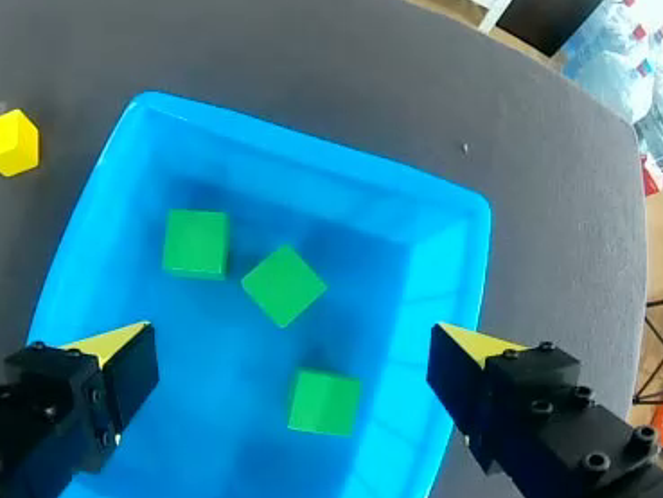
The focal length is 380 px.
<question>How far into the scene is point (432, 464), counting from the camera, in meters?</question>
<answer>I'd say 0.130 m.</answer>
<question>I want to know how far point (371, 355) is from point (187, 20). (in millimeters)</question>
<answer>Straight line: 263 mm.</answer>
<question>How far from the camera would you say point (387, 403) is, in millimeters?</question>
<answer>Its depth is about 182 mm.</answer>
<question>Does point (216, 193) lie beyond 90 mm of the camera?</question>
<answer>yes</answer>
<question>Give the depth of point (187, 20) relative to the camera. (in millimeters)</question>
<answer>The depth is 232 mm.</answer>
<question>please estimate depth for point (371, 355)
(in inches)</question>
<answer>Looks like 7.9 in.</answer>
